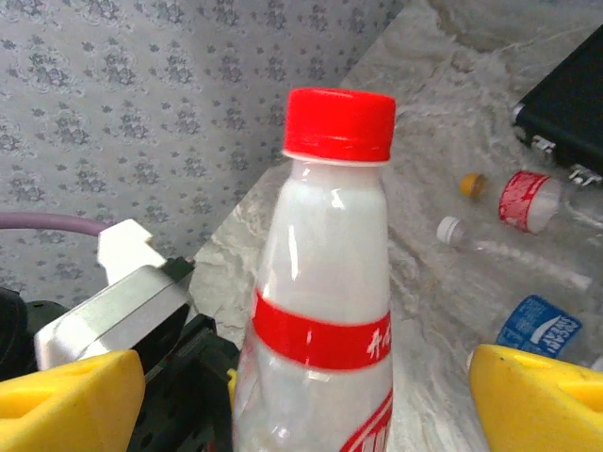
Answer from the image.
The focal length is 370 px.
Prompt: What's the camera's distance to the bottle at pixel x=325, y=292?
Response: 10.6 centimetres

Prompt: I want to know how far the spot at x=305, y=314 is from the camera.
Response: 10.9 centimetres

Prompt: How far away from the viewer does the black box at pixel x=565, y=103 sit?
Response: 38.1 centimetres

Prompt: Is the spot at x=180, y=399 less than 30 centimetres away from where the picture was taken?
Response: Yes

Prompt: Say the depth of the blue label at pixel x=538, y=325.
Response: 32.2 centimetres

